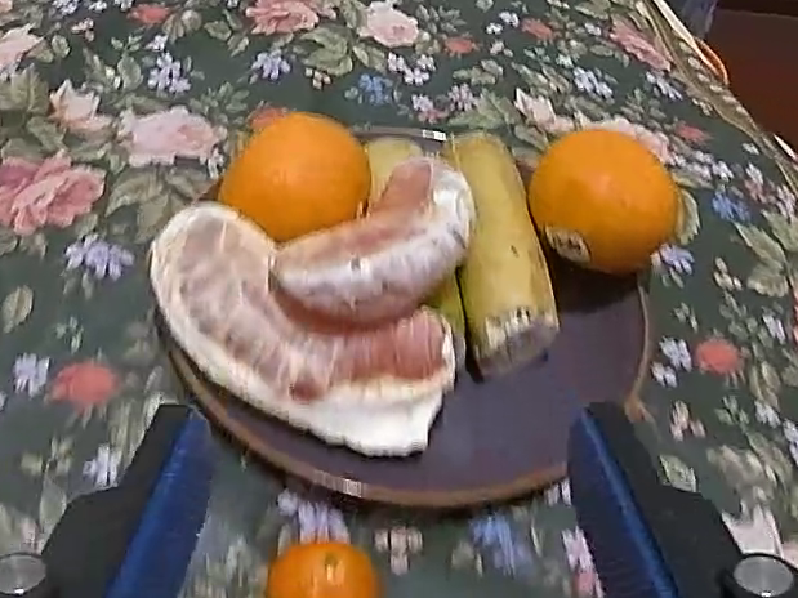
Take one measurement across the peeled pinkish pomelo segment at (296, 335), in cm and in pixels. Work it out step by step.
Actual size ≈ 11.1 cm
Endpoints: (150, 262), (438, 406)
Size in pixels = √((438 - 150)² + (406 - 262)²) = 322 px
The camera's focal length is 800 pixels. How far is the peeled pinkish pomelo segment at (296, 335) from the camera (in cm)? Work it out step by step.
Distance = focal length · actual size / size in pixels = 800 · 11.1 / 322 = 27.6 cm
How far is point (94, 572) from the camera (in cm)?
7.6
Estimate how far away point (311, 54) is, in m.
0.456
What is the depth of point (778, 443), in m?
0.291
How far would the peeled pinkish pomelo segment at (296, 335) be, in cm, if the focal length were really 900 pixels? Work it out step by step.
Distance = focal length · actual size / size in pixels = 900 · 11.1 / 322 = 31.0 cm
